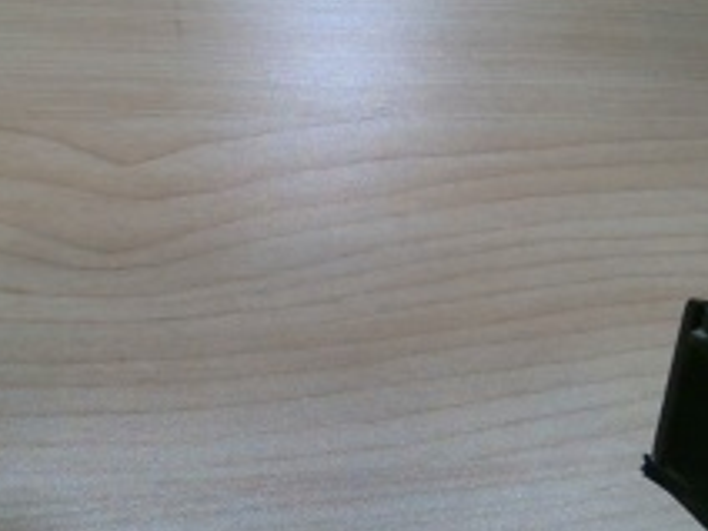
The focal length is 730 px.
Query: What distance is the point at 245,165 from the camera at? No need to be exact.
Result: ~0.16 meters
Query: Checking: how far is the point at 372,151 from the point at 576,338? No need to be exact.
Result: ~0.06 meters
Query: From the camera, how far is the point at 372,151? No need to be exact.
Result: ~0.17 meters
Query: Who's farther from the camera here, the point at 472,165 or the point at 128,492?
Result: the point at 472,165
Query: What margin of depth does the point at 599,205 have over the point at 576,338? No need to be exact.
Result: ~0.03 meters
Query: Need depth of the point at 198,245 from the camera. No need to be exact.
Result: ~0.14 meters
